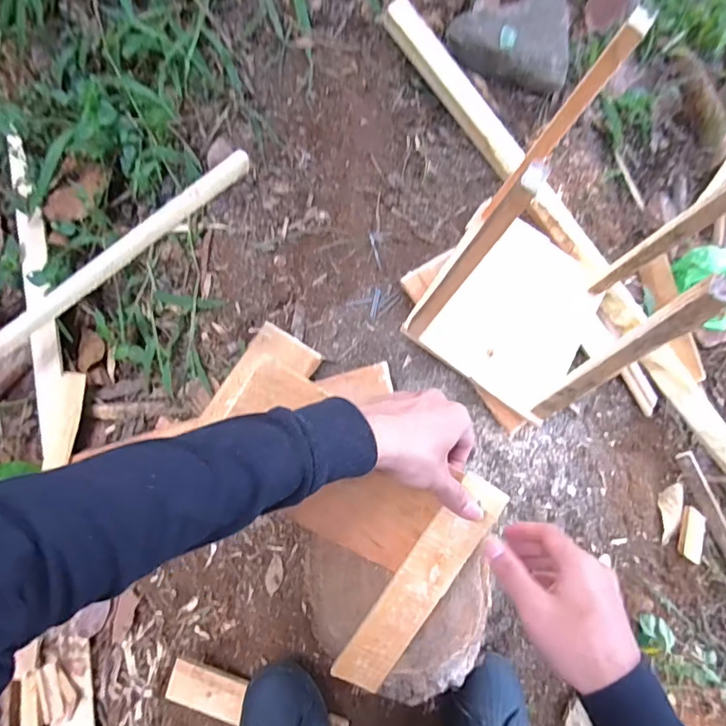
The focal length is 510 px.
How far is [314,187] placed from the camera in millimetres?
745

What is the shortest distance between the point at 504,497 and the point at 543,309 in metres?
0.341

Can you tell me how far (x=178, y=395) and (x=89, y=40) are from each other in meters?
0.517

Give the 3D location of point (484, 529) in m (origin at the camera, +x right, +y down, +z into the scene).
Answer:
(0.106, 0.144, 0.434)

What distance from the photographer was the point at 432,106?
75.6 centimetres

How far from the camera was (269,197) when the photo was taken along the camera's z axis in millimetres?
752

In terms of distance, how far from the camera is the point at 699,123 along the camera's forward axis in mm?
889

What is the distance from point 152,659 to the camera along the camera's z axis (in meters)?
0.698

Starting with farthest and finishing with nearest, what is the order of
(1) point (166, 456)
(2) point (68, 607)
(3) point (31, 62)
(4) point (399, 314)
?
(3) point (31, 62) > (4) point (399, 314) > (1) point (166, 456) > (2) point (68, 607)

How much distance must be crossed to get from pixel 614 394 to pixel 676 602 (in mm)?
304

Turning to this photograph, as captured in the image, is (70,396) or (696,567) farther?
(70,396)

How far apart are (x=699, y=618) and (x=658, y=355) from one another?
0.381m

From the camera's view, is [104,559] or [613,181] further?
[613,181]

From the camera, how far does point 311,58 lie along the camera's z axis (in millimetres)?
732

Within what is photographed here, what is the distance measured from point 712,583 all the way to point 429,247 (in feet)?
2.091

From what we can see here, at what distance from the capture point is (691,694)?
0.664 metres

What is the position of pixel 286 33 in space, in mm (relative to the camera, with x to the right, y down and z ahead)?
(-103, -452, 737)

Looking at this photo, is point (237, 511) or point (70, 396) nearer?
point (237, 511)

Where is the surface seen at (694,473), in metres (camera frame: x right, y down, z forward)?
(0.504, 0.169, 0.746)

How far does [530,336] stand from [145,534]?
54.8 centimetres

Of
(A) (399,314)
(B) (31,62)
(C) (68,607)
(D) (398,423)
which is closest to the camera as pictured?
(C) (68,607)

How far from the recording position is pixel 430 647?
1.487ft

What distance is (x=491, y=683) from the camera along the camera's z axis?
0.561 m
